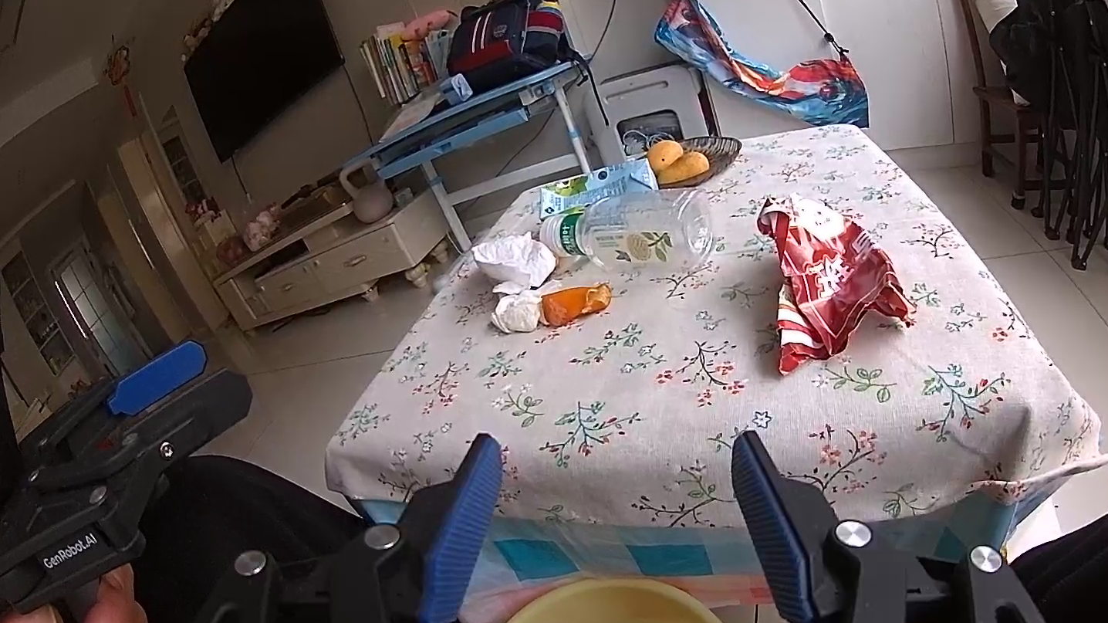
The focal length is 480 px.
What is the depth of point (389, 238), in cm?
161.3
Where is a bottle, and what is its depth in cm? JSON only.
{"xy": [662, 231], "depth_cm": 35.2}
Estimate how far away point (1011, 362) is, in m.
0.182
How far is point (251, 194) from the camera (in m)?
2.059
